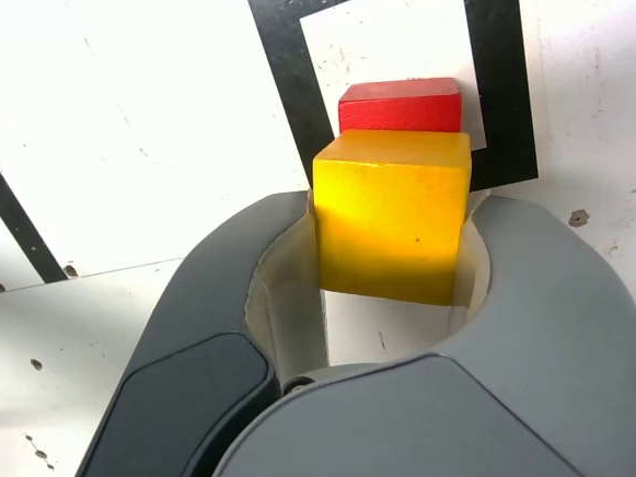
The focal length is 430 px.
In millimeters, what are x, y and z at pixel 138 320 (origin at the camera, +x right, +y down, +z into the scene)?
(-113, 51, 268)

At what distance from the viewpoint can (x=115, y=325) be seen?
27.4cm

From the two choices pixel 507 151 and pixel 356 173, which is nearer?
pixel 356 173

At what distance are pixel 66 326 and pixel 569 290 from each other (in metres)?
0.304

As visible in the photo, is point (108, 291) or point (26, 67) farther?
point (108, 291)

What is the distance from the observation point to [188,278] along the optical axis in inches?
3.52

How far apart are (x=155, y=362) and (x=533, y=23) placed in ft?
0.551

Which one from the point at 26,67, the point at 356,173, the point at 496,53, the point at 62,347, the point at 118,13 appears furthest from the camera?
the point at 62,347

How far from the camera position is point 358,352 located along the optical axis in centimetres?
24.3

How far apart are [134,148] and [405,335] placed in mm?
171

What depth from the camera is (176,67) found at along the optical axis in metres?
0.188

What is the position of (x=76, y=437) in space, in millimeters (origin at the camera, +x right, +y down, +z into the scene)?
(-198, 163, 346)

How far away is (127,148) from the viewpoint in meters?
0.212

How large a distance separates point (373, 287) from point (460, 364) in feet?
0.183

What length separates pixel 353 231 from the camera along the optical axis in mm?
113

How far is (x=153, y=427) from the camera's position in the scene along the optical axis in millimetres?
62

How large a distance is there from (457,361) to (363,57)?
143 mm

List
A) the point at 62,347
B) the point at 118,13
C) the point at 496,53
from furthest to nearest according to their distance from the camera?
1. the point at 62,347
2. the point at 118,13
3. the point at 496,53

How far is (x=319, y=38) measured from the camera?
172 millimetres

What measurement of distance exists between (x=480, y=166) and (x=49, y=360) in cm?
31.4

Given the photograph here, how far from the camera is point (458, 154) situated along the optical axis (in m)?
0.109

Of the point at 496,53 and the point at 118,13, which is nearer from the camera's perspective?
the point at 496,53

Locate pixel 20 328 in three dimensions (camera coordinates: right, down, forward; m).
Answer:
(-0.208, 0.063, 0.295)
